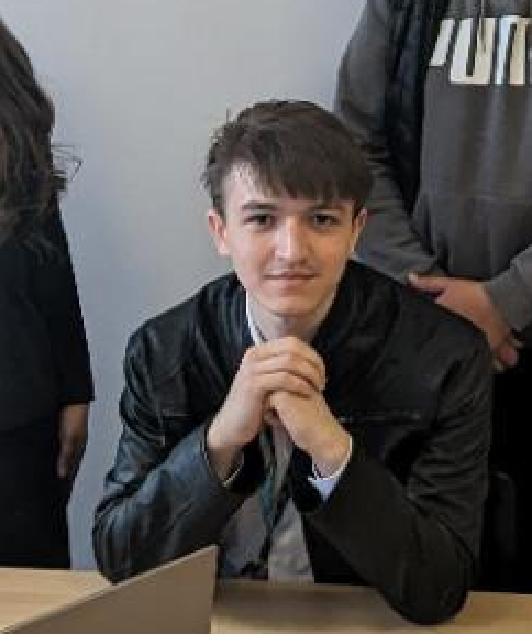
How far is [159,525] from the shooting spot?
61.8 inches

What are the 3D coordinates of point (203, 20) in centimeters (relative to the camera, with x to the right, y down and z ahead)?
(-10, -49, 229)

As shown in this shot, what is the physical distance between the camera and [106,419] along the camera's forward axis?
96.6 inches

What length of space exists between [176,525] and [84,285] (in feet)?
3.03

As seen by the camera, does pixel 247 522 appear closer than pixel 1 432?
Yes

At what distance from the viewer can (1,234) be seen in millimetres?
2038

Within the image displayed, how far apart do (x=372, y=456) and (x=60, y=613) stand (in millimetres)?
635

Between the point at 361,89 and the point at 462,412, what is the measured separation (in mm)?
637

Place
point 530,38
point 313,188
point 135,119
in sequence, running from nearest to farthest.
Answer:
1. point 313,188
2. point 530,38
3. point 135,119

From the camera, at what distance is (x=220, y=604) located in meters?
1.56

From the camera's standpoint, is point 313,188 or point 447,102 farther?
point 447,102

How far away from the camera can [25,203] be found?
6.80 ft

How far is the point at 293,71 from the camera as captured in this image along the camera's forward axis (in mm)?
2306

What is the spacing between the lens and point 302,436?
1.50 meters

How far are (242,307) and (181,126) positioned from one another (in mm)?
702

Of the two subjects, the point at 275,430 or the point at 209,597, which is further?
the point at 275,430

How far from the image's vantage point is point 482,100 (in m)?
2.02

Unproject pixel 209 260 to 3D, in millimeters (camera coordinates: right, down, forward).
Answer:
(-97, -97, 2399)

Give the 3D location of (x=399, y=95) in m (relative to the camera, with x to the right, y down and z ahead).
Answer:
(0.20, -0.33, 2.08)

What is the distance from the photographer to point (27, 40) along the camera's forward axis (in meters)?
2.30

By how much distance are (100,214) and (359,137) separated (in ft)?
1.68

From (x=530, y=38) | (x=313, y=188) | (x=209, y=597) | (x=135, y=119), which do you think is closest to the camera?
(x=209, y=597)

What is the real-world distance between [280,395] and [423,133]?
695mm
